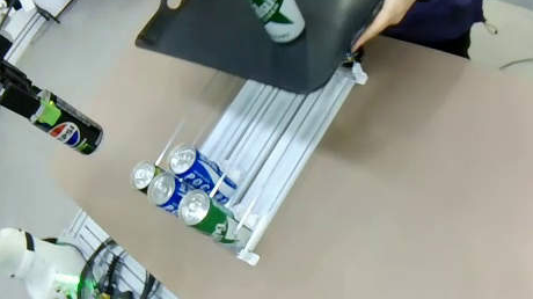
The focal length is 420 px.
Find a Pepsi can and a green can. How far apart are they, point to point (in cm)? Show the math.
Pepsi can: at (188, 163), depth ~ 60.5 cm
Green can: at (201, 212), depth ~ 55.9 cm
Difference across the image ~ 7.5 cm
Depth difference = 60.5 - 55.9 = 4.6 cm
Straight-line distance = sqrt(difference across the image**2 + depth difference**2) = sqrt(7.5**2 + 4.6**2) = 8.8 cm
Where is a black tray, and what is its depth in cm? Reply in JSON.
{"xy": [214, 30], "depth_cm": 64.2}
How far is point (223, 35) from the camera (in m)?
0.630
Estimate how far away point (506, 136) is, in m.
0.587
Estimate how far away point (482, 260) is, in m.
0.538
